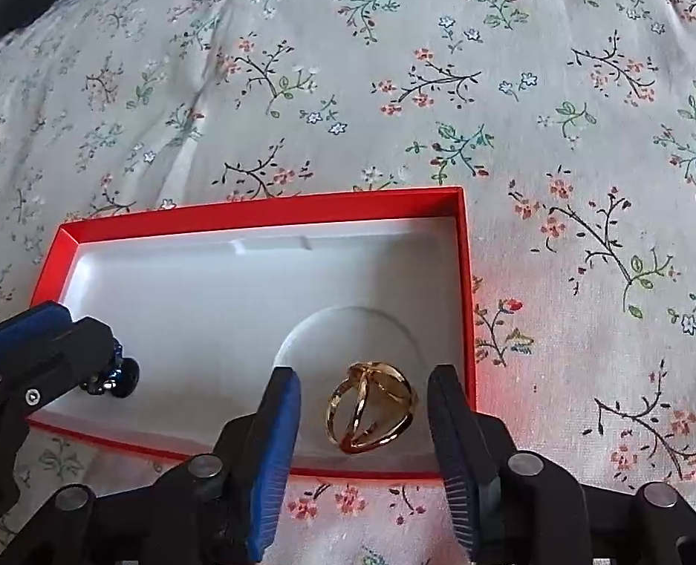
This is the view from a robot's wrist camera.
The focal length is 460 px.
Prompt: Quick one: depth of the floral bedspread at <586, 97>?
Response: 20.8 cm

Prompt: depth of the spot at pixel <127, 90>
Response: 30.5 cm

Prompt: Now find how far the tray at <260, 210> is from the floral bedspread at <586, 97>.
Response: 18.2 cm

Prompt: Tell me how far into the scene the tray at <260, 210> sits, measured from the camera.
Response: 16.3 cm

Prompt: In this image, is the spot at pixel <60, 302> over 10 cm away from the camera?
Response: Yep

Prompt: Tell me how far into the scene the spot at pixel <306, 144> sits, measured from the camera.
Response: 23.5 cm

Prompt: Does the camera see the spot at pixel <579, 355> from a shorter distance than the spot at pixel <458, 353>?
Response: Nope

